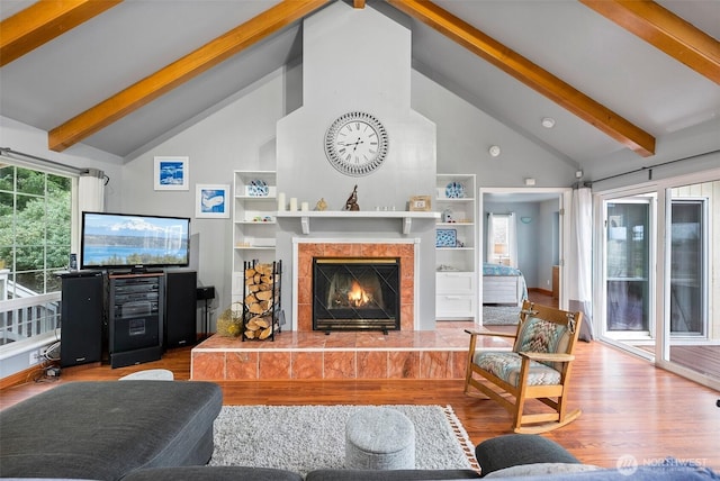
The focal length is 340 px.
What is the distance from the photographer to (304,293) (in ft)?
12.6

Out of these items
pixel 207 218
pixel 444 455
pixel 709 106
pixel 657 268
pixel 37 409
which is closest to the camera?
pixel 37 409

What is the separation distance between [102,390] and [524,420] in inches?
100

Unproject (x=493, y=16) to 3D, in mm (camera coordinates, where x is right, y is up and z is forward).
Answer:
(1288, 2168, 3316)

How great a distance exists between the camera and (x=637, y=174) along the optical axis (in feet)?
12.9

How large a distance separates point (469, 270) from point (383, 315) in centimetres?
178

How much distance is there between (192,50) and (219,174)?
1.71 meters

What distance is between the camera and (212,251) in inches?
188

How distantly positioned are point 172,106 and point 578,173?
17.9 ft

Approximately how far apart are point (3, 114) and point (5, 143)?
0.25 metres

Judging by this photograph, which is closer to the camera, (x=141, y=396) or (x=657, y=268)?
(x=141, y=396)

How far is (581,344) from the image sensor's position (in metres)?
4.45

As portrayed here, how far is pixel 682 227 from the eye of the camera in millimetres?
3771

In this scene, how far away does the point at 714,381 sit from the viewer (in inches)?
119

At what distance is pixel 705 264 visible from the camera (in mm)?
3814

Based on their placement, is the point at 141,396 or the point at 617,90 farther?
the point at 617,90

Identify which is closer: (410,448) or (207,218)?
(410,448)

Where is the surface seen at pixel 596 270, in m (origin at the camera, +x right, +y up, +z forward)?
(3.23, -0.41, 4.68)

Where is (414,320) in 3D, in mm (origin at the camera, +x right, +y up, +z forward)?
(620, -914, 3900)

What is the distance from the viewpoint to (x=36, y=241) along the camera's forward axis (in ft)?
11.4

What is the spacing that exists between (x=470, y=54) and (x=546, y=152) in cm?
191

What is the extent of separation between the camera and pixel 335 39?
3.98 metres

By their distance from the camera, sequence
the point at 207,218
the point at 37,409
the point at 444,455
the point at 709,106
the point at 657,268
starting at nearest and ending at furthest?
the point at 37,409
the point at 444,455
the point at 709,106
the point at 657,268
the point at 207,218
